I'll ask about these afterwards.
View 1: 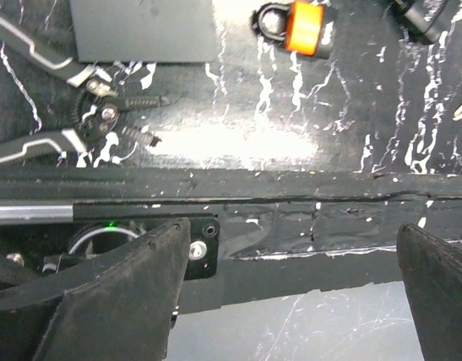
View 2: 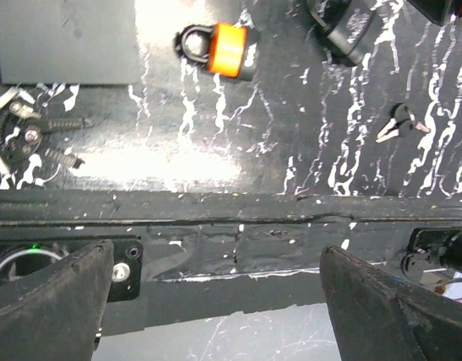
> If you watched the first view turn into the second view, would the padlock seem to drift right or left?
left
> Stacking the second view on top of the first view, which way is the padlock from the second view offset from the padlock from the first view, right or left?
left
